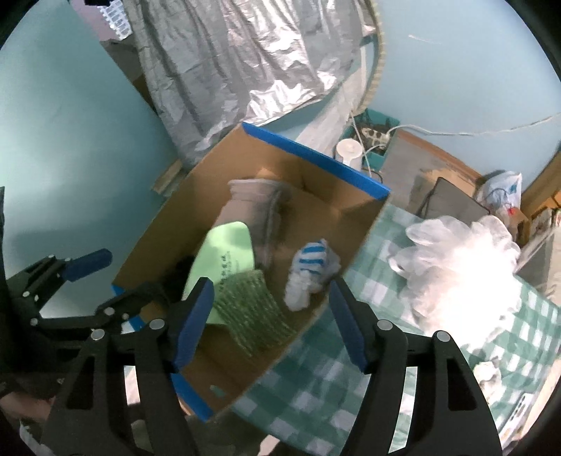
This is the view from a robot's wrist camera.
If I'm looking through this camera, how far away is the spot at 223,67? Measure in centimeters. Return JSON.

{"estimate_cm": 31.8}

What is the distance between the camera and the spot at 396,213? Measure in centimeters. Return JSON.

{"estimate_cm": 27.9}

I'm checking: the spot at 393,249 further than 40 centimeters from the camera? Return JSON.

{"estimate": false}

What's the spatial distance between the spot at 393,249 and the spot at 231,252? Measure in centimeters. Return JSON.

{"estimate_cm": 21.7}

